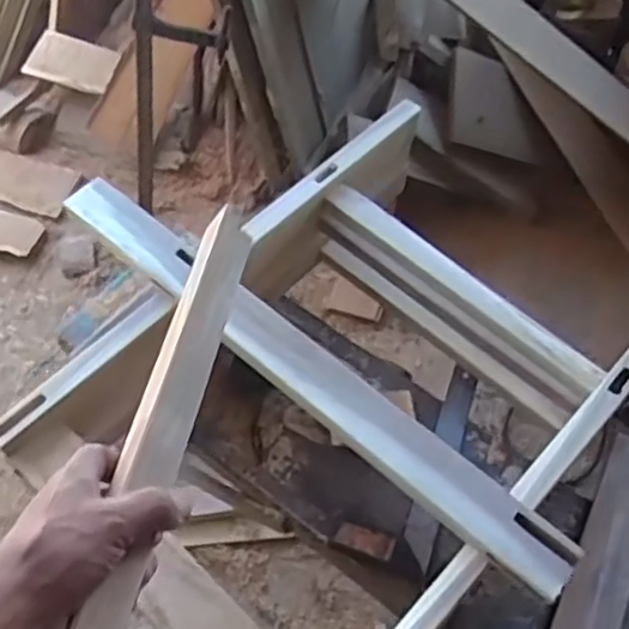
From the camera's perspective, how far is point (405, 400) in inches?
42.74

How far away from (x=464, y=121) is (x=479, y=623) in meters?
1.27

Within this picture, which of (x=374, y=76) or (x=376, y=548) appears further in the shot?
(x=374, y=76)

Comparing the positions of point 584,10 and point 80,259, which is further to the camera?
point 584,10

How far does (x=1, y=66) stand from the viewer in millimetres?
2183

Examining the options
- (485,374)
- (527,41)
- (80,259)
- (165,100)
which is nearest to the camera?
(485,374)

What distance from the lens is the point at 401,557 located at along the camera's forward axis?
0.97 meters

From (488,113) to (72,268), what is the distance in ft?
3.52

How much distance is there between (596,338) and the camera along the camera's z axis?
1.88 m

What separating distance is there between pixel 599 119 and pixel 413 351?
0.68 m

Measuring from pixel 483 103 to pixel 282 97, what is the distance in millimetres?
519

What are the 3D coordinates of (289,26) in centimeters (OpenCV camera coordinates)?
(-5.4, -61.6, 162.8)

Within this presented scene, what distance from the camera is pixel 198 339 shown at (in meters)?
0.52

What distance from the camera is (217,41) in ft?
4.64

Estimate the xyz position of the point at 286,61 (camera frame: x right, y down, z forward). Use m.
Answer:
(-0.060, -0.550, 1.653)

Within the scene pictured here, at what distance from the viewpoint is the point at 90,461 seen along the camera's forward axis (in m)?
0.45

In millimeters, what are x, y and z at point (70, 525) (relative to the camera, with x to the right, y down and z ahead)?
(-124, 107, 389)

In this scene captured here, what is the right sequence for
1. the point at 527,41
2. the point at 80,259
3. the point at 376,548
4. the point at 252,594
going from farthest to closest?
the point at 80,259, the point at 527,41, the point at 252,594, the point at 376,548

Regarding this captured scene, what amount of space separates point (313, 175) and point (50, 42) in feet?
4.16

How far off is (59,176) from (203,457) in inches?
44.32

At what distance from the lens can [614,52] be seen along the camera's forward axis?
191.0cm

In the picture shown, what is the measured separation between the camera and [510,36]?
62.37 inches

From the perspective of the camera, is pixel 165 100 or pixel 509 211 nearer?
pixel 509 211
